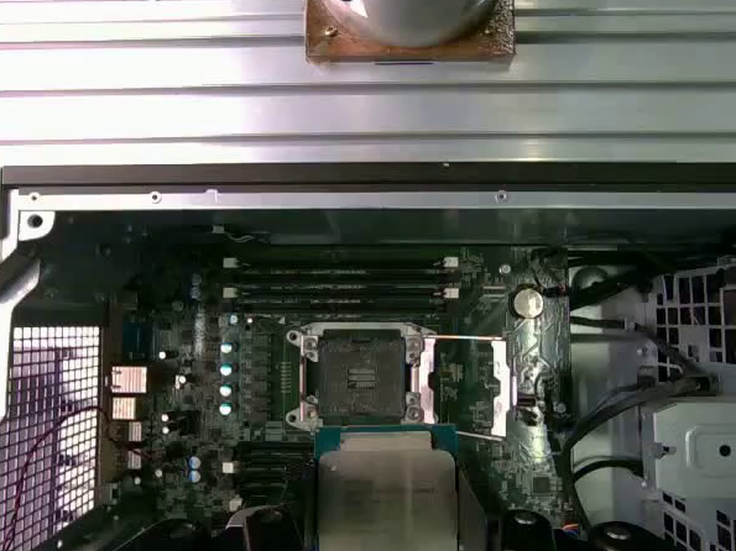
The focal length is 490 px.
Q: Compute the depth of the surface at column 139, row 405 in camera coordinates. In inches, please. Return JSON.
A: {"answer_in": 12.3}
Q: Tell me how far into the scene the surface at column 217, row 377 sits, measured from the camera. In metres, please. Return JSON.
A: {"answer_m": 0.334}
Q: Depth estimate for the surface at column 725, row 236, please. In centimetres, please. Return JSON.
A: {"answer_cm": 29.7}
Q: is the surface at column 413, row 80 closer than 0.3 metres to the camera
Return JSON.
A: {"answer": false}
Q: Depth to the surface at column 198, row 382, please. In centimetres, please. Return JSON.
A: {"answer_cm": 33.4}
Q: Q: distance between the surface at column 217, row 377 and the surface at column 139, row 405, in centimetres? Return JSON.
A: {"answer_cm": 5.2}
